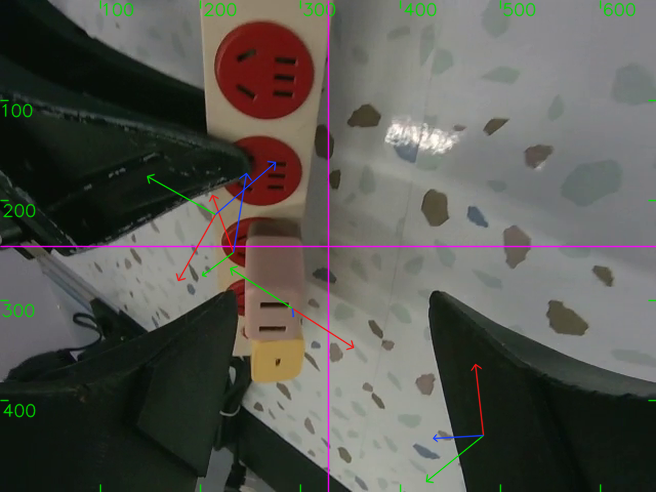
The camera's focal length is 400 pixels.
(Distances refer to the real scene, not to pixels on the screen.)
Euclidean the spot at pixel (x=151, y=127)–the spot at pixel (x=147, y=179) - 0.9 inches
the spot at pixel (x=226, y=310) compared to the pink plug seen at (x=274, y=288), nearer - The spot at pixel (x=226, y=310)
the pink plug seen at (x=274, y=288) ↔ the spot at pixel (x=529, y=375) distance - 4.6 inches
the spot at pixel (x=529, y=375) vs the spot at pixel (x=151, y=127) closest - The spot at pixel (x=529, y=375)
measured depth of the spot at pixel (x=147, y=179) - 6.5 inches
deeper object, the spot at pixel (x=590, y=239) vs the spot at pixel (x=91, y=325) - The spot at pixel (x=91, y=325)
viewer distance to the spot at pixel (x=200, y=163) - 6.5 inches
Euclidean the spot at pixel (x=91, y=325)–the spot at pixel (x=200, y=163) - 23.4 inches
